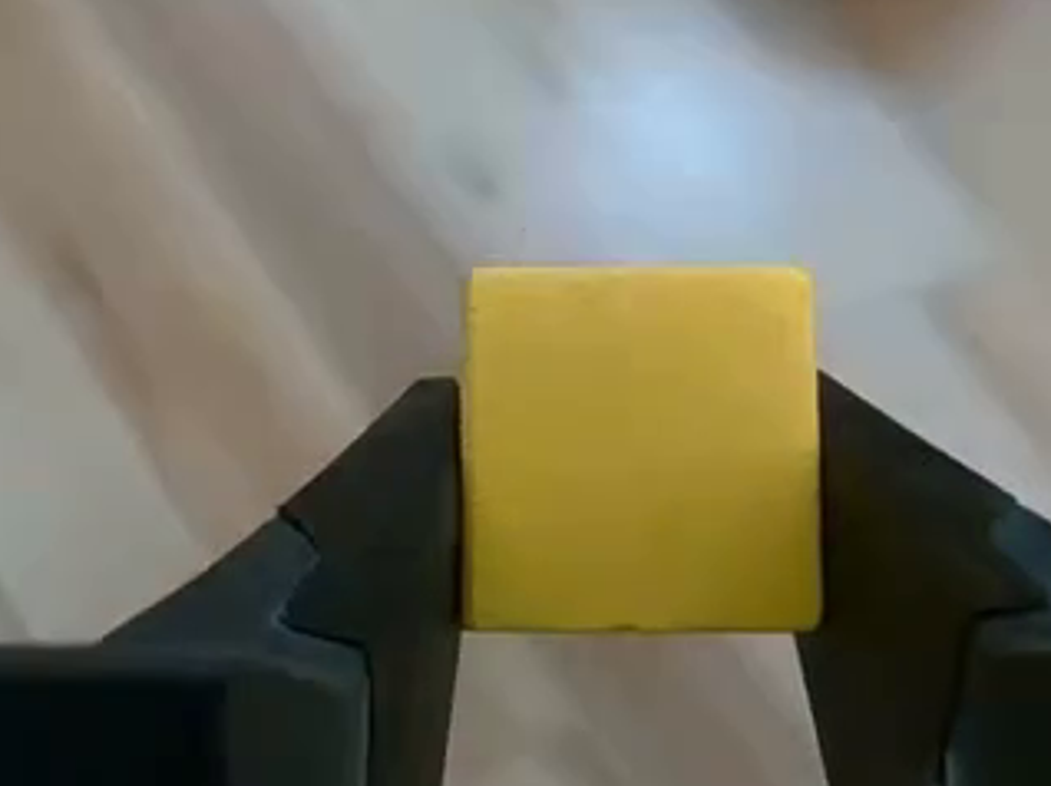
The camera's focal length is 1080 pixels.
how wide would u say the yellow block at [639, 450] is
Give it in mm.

Approx. 29 mm.

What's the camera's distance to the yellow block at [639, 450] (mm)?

Approx. 88 mm.

